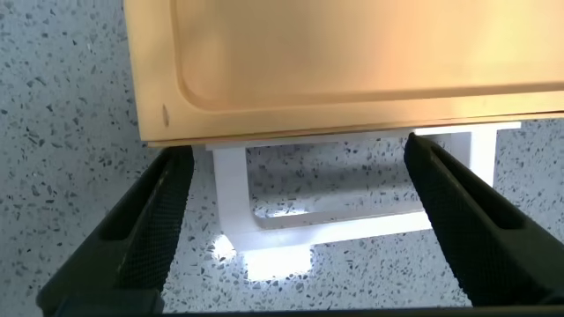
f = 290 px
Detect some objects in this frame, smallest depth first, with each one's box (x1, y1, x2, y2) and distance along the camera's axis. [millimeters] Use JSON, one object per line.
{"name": "gold metal tray", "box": [125, 0, 564, 143], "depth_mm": 92}
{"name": "white plastic frame", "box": [207, 122, 521, 252], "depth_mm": 148}

